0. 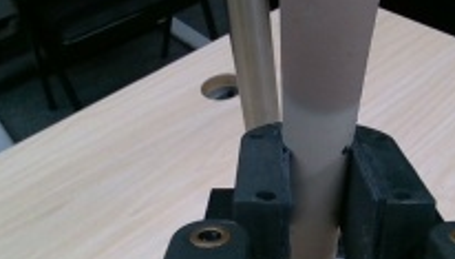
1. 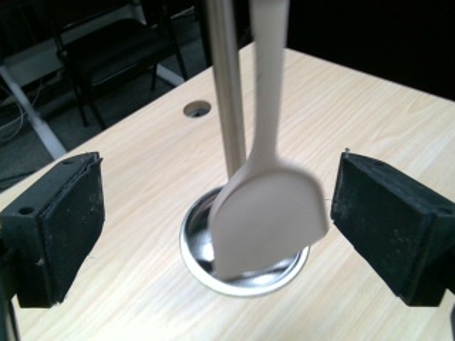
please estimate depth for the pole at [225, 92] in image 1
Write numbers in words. Two hundred twenty-one millimetres
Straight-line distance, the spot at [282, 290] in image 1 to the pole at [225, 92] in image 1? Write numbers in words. Two hundred nine millimetres
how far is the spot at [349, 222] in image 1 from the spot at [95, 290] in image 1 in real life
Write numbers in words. Three hundred seventeen millimetres
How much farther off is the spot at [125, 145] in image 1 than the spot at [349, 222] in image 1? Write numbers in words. Three hundred ninety-one millimetres
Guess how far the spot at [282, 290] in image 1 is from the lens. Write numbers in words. Three hundred eighteen millimetres
